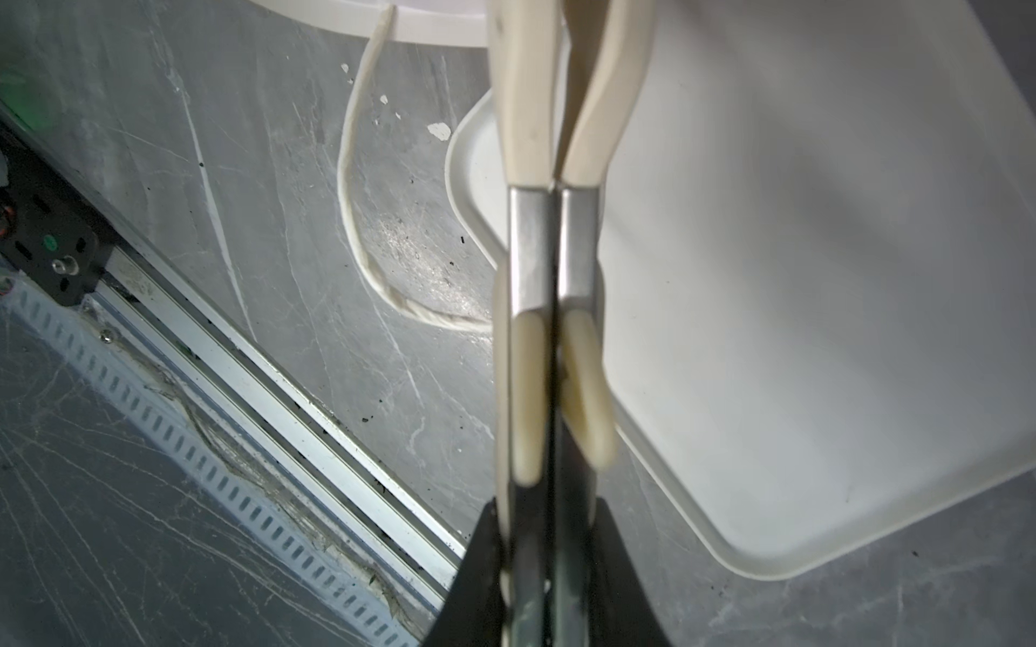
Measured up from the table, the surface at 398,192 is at 0 millimetres.
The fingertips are 131 millimetres off the table.
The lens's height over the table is 211 millimetres.
